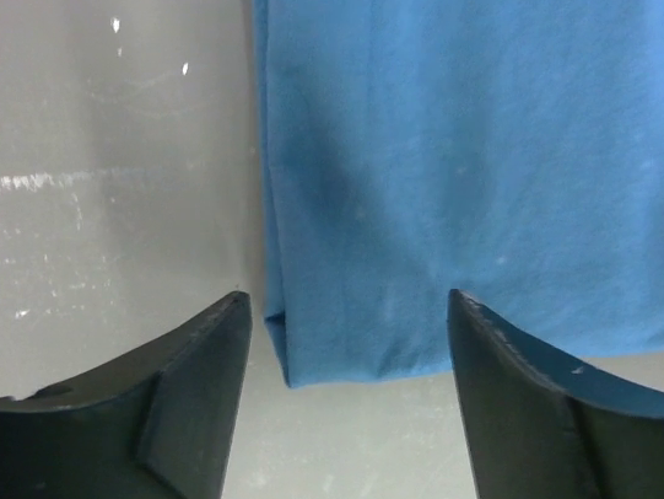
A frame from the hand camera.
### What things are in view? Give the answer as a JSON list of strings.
["folded cloth", "scuffed flat surface", "two gripper fingers"]

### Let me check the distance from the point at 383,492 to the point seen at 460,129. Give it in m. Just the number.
0.145

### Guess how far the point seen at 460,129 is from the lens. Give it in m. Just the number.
0.145

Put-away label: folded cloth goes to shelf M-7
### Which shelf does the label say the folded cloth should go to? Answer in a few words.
Shelf M-7

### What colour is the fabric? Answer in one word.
Blue

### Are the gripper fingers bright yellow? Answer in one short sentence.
No, the gripper fingers are dark grey or black.

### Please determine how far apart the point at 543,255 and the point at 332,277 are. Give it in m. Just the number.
0.073

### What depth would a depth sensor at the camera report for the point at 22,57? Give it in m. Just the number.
0.131

